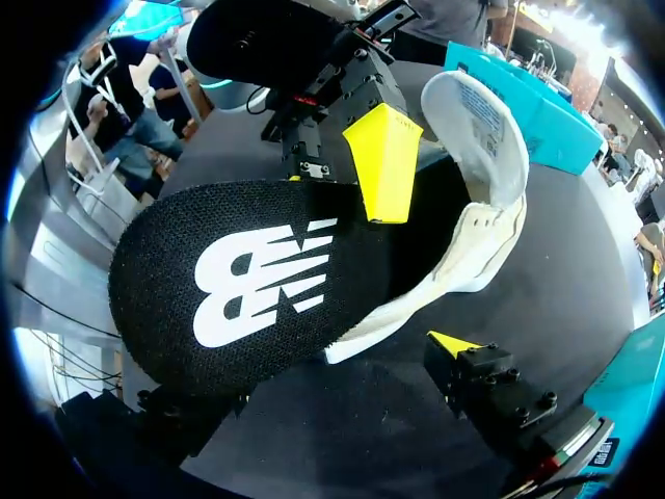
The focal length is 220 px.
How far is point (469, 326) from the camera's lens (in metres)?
0.18

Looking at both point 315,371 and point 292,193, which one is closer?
point 292,193

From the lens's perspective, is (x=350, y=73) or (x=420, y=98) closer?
(x=350, y=73)

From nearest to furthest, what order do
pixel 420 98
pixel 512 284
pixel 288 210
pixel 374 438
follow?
1. pixel 288 210
2. pixel 374 438
3. pixel 512 284
4. pixel 420 98

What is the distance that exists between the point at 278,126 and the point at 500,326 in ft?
0.85

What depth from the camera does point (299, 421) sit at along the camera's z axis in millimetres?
147

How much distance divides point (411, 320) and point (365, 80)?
180 mm

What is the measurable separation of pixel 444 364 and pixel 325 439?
140 mm

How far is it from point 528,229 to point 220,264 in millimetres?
328

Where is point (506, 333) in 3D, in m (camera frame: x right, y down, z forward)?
(0.162, 0.079, 0.169)

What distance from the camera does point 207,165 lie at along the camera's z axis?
296mm

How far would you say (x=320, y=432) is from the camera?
14.2cm

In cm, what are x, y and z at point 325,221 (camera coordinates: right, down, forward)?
(-0.8, -1.2, 7.5)

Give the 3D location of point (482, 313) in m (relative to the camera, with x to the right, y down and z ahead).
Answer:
(0.133, 0.057, 0.181)

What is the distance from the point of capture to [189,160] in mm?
312

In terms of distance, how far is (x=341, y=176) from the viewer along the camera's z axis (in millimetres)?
261

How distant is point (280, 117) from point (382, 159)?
0.315ft

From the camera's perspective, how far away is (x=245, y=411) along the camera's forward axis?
14.9cm

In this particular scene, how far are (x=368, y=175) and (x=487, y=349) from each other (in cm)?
8.2

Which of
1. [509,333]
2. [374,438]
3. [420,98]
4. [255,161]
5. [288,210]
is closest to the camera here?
[288,210]

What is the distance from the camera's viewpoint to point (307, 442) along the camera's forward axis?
137mm

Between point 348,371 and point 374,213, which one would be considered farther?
point 348,371

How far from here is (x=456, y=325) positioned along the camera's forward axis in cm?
17.8
